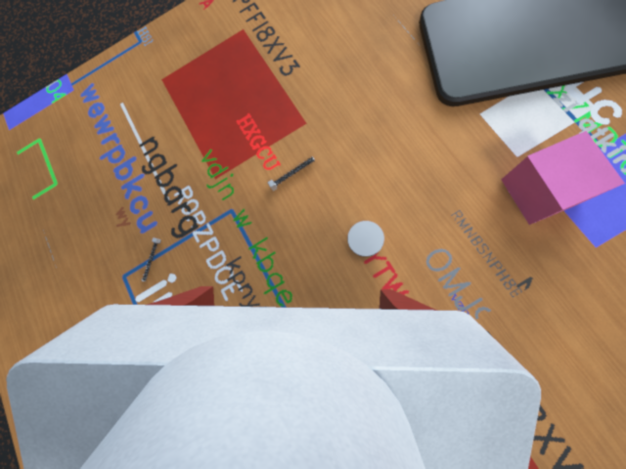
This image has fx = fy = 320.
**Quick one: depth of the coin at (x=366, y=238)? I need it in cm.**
18.2 cm

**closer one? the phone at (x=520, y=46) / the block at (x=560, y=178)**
The block

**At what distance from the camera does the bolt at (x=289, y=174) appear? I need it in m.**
0.195 m

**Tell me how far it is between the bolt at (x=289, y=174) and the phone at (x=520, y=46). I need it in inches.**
6.2 in

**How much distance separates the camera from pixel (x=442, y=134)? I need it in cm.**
19.2 cm

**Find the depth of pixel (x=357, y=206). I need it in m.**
0.189 m

